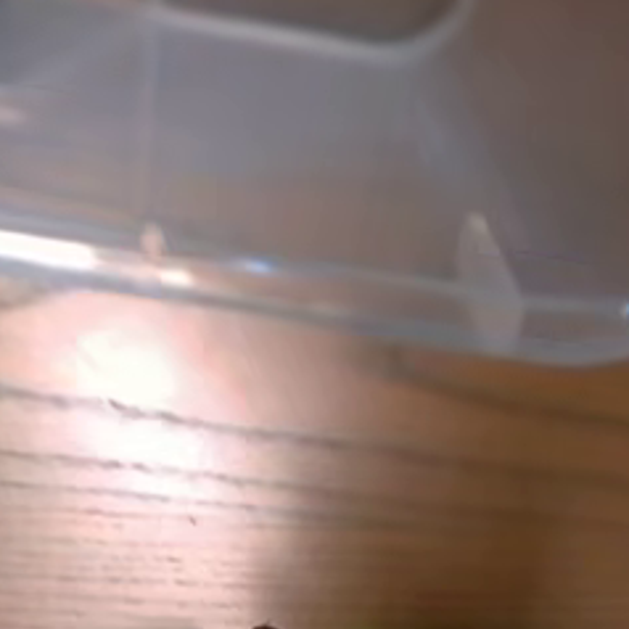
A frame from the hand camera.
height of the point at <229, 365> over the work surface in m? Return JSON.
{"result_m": 0.000}
